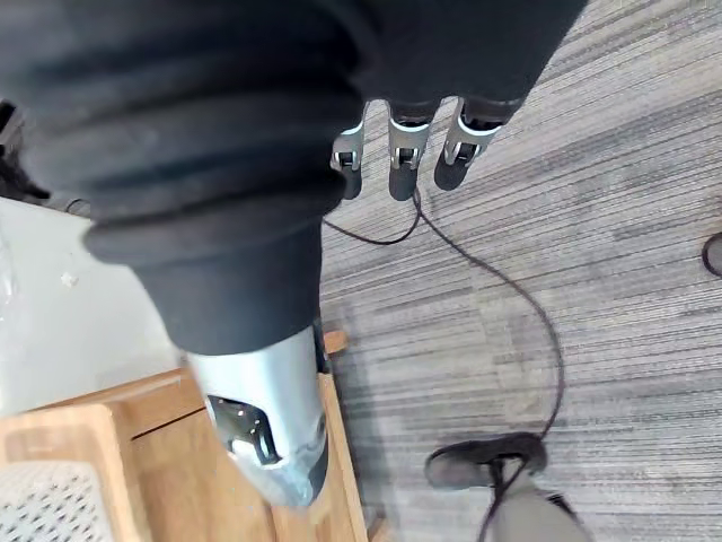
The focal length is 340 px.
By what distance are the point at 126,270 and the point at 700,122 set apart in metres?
1.14

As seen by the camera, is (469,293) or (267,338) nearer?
(267,338)

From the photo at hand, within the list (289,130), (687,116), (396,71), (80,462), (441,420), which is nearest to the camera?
(289,130)

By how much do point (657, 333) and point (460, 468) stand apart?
0.36m

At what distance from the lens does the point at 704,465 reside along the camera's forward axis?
0.46 meters

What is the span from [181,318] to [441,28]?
83 mm

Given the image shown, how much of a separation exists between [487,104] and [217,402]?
4.73 inches

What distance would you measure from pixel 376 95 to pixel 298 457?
0.359 feet

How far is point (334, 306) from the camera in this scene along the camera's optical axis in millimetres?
716

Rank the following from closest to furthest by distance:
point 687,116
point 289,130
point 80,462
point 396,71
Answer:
point 289,130, point 396,71, point 80,462, point 687,116

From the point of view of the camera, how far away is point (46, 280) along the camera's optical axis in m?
0.70

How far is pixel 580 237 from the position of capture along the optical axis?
511 mm

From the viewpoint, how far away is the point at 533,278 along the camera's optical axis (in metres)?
0.54

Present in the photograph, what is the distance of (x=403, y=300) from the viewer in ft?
2.10

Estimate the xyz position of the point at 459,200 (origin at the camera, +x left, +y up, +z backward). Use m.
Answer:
(-0.183, 0.142, -0.586)

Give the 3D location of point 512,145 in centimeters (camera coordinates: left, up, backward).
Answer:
(-25.6, 22.1, -54.8)

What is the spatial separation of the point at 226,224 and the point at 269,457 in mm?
80

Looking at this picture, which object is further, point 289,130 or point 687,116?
point 687,116

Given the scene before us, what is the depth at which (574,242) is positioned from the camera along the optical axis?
0.51 m

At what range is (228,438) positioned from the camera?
0.342 ft

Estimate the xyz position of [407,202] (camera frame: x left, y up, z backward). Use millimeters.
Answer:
(-101, 148, -629)

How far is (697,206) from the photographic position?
448 millimetres
